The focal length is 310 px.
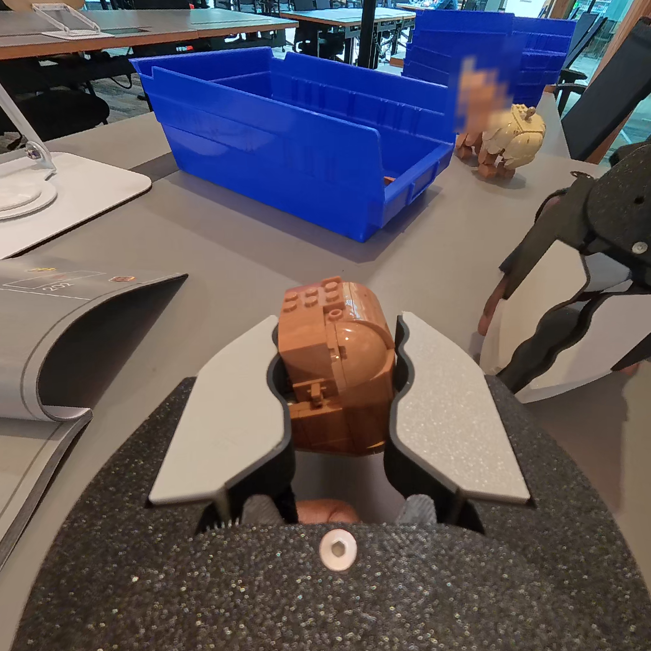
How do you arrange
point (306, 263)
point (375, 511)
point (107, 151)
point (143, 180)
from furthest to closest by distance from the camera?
point (107, 151)
point (143, 180)
point (306, 263)
point (375, 511)

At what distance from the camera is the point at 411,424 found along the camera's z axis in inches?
2.91

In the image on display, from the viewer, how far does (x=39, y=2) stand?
1373 millimetres

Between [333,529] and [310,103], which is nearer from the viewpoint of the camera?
[333,529]

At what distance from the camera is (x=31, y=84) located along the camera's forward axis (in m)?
1.364

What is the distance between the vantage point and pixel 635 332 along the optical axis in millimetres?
151

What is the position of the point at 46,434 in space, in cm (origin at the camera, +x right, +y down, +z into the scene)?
(-14.1, 5.6, 16.2)

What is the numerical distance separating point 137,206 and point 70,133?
1925mm

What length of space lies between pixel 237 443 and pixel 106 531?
0.087 feet

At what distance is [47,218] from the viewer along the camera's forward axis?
30.7cm

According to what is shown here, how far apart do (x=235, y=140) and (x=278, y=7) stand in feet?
20.104

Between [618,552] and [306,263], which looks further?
[306,263]

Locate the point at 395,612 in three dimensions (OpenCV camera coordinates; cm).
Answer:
(1.0, 4.0, 4.1)

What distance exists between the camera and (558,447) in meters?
0.066

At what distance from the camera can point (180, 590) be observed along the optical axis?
4.5 centimetres

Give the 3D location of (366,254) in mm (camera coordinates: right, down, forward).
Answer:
(41, -68, 303)

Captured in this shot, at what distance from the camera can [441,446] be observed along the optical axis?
0.068 m

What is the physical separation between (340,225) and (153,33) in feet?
6.627

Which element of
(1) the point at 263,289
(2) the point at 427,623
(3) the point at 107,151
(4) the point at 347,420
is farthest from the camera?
(3) the point at 107,151

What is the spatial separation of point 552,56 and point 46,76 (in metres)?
1.841

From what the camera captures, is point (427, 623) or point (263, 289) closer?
point (427, 623)

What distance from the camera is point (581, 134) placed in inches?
32.81

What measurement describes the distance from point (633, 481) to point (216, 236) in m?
0.362
